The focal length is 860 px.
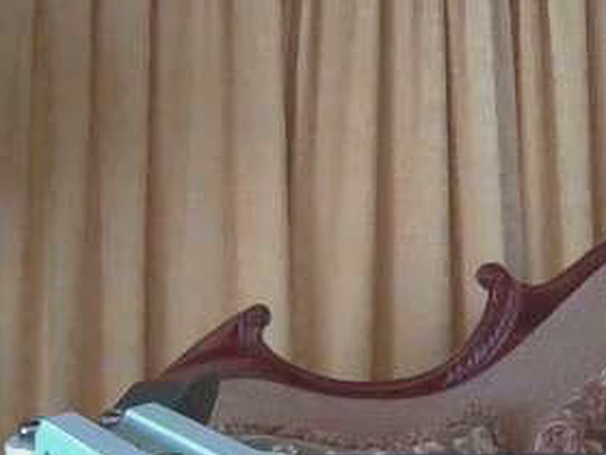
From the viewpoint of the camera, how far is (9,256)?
2.454m

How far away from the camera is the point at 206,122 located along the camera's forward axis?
250.0 centimetres

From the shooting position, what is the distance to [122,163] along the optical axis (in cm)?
247.2

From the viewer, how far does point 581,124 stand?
8.318ft

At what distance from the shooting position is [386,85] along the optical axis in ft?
8.273

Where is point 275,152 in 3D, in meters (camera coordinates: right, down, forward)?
(-0.074, -0.216, 2.459)

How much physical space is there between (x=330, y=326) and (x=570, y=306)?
766 mm

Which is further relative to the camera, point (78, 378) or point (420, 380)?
point (78, 378)

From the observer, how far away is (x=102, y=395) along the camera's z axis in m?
2.445

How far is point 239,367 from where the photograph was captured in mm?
1931

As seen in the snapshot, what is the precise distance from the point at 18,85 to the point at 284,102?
0.747 metres

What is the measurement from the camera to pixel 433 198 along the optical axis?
8.156 feet

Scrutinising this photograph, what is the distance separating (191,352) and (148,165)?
717 mm

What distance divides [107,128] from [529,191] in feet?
4.127

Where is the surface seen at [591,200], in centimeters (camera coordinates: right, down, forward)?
(89.0, -8.3, 255.8)

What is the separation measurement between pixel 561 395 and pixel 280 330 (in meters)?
0.878

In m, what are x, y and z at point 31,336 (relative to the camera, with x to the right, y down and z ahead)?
(-0.749, 0.301, 2.462)

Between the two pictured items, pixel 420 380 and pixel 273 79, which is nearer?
pixel 420 380

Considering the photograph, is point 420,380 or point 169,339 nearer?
point 420,380

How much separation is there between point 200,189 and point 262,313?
64.2 cm

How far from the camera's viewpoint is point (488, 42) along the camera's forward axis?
2.495 metres
